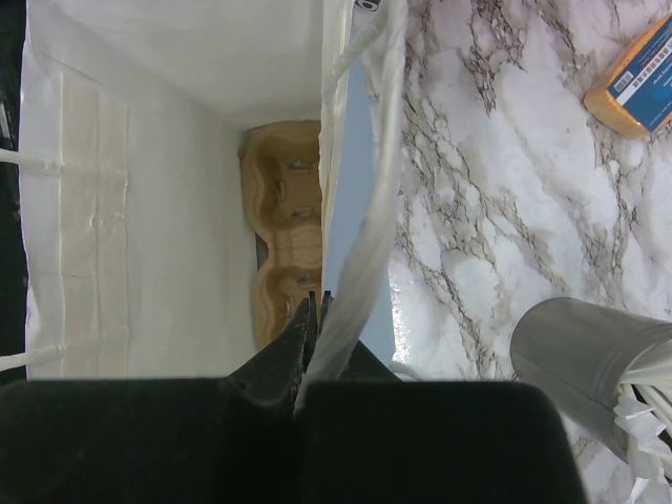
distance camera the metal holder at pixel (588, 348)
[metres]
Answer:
Depth: 0.306 m.
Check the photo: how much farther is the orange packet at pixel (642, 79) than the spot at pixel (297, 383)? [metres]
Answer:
0.298 m.
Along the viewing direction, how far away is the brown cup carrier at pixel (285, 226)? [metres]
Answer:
Roughly 0.365 m.
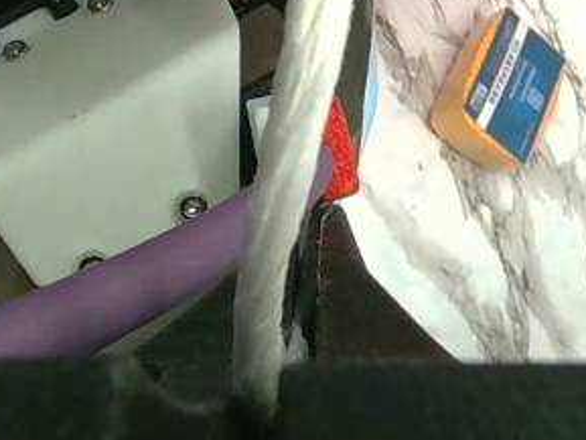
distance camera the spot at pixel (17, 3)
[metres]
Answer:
Depth: 0.175 m.
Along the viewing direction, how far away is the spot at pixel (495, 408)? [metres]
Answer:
Roughly 0.034 m.
